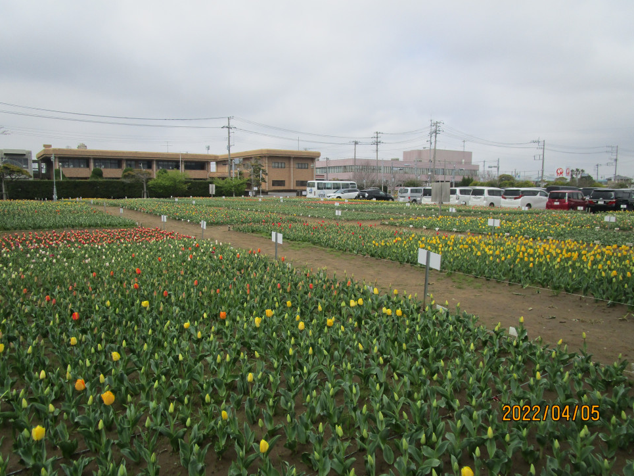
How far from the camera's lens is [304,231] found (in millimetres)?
13989

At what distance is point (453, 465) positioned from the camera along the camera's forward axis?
8.15ft

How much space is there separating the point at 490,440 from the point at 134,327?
12.0 feet

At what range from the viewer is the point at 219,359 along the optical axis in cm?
381

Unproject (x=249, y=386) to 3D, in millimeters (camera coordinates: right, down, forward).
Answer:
(-561, 1240, 3533)

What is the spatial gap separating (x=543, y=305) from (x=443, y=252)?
125 inches

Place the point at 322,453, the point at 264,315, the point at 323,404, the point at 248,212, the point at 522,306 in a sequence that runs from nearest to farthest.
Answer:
the point at 322,453 < the point at 323,404 < the point at 264,315 < the point at 522,306 < the point at 248,212

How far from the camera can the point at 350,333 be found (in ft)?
14.5

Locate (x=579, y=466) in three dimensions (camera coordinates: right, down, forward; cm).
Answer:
(158, 138, 256)

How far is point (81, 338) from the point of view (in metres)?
4.26

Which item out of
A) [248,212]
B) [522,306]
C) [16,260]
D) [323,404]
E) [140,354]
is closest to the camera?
[323,404]

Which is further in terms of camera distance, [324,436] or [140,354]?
[140,354]

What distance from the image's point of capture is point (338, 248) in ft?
37.5

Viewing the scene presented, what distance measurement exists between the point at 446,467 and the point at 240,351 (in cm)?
223

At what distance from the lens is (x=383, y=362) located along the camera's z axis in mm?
4000

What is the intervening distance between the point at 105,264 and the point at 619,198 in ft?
104

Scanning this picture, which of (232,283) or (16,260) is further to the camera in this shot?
(16,260)

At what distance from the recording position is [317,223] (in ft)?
57.6

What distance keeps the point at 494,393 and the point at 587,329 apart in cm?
247

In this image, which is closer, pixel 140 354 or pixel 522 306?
pixel 140 354

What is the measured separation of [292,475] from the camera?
7.96 feet

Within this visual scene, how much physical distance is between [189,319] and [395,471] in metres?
3.10

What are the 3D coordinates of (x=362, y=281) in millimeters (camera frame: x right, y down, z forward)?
(835, 793, 7777)
